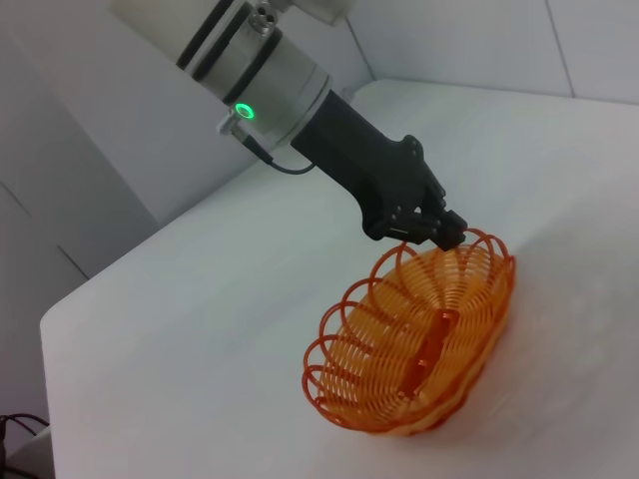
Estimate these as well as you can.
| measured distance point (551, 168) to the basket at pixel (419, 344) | 0.221 metres |
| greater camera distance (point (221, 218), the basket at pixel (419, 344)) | point (221, 218) |
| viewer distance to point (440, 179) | 0.613 metres |
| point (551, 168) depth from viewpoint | 0.535 metres |
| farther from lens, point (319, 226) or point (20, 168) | point (20, 168) |
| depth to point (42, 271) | 1.188 metres |
